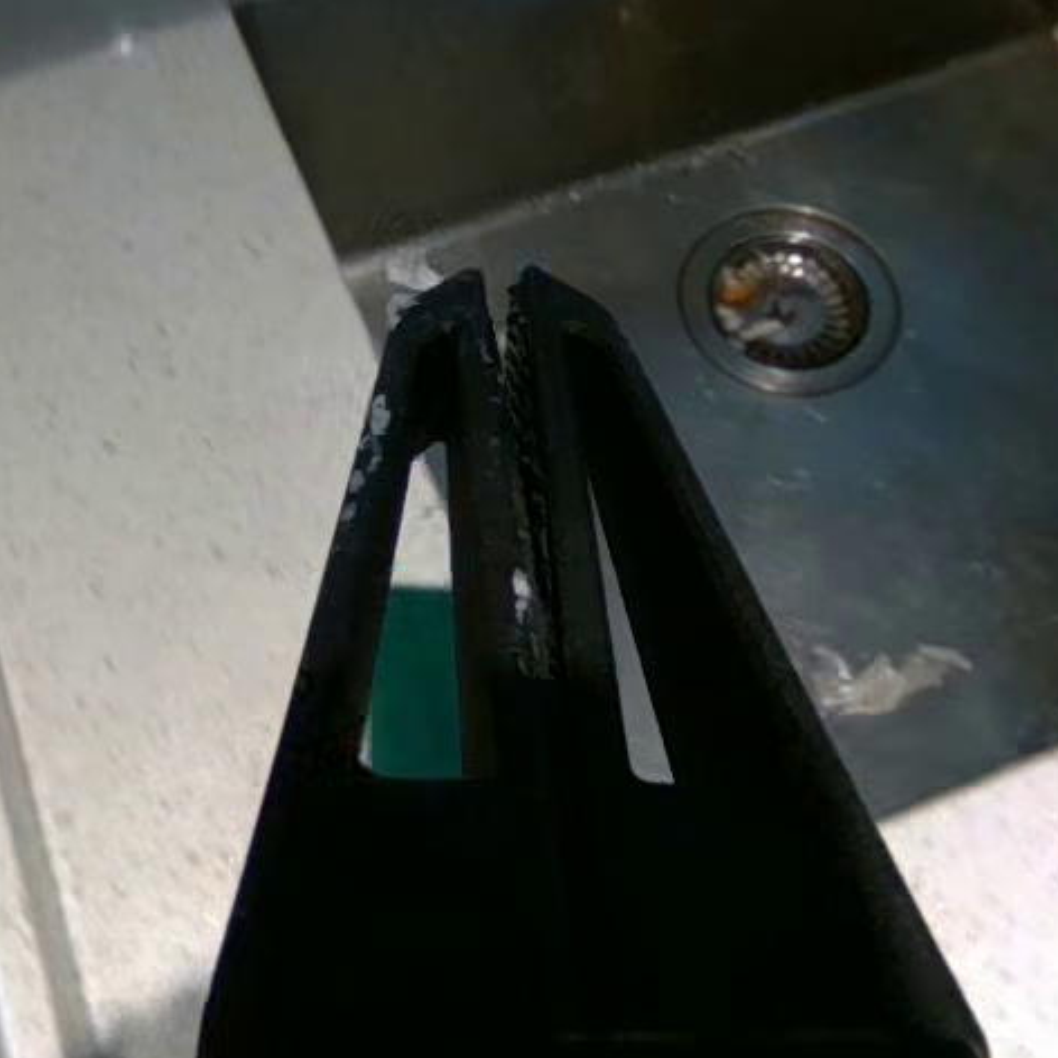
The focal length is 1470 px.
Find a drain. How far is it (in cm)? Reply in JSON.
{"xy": [785, 276], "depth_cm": 76.8}
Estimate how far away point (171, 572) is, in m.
0.46
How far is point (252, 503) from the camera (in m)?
0.47
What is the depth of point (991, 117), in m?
0.81
